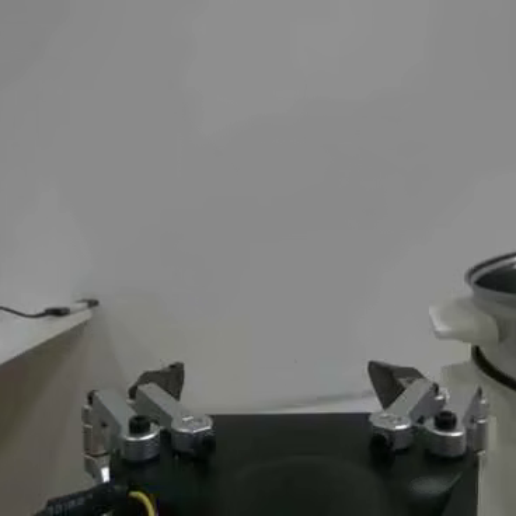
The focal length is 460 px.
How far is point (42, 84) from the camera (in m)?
0.714
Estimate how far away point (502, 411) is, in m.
0.362
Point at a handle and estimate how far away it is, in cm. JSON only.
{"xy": [463, 323], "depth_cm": 36.9}
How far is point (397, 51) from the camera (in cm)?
65.8
